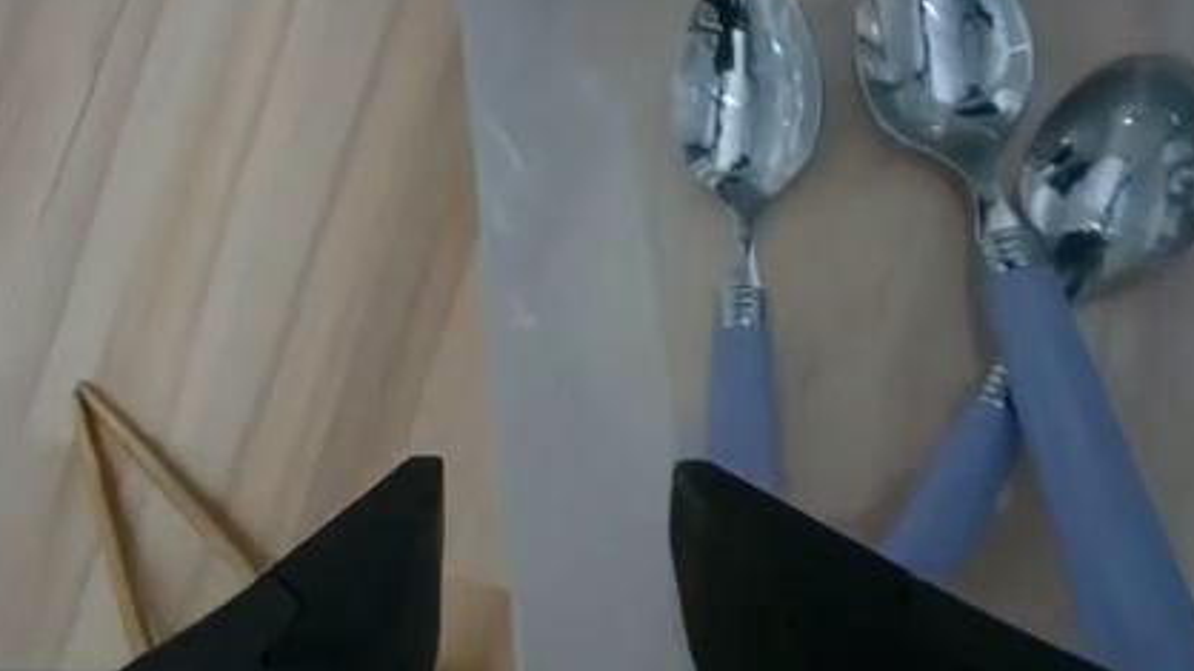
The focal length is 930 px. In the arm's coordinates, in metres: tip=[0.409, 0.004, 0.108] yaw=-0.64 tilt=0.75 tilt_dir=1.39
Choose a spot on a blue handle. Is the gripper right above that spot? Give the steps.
Blue handle: pixel (1141, 615)
Spot straight below the gripper: (719, 572)
Offset right in the image ≈ 0.071 m
Offset up in the image ≈ -0.010 m
Image right, in the arm's axes = (cos(yaw), sin(yaw)) = (cos(-0.64), sin(-0.64)) = (0.802, -0.597)
Image up, in the arm's axes = (-sin(yaw), cos(yaw)) = (0.597, 0.802)
Move = offset right * image right + offset up * image up = 0.071 * (0.802, -0.597) + (-0.010) * (0.597, 0.802) = (0.051, -0.050) m
Target = tip + move = (0.409, 0.004) + (0.051, -0.050) = (0.460, -0.046) m
Distance to move = sqrt(0.051^2 + (-0.050)^2) = 0.071 m
Lined up (within 0.02 m)? 0.071 >= 0.02, so no
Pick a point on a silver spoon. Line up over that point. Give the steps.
Silver spoon: pixel (746, 75)
Spot straight below the gripper: (719, 572)
Offset right in the image ≈ 0.018 m
Offset up in the image ≈ 0.107 m
Image right, in the arm's axes = (cos(yaw), sin(yaw)) = (cos(-0.64), sin(-0.64)) = (0.802, -0.597)
Image up, in the arm's axes = (-sin(yaw), cos(yaw)) = (0.597, 0.802)
Move = offset right * image right + offset up * image up = 0.018 * (0.802, -0.597) + 0.107 * (0.597, 0.802) = (0.078, 0.075) m
Target = tip + move = (0.409, 0.004) + (0.078, 0.075) = (0.487, 0.079) m
Distance to move = sqrt(0.078^2 + 0.075^2) = 0.108 m
Lined up already (within 0.02 m)? 0.108 >= 0.02, so no
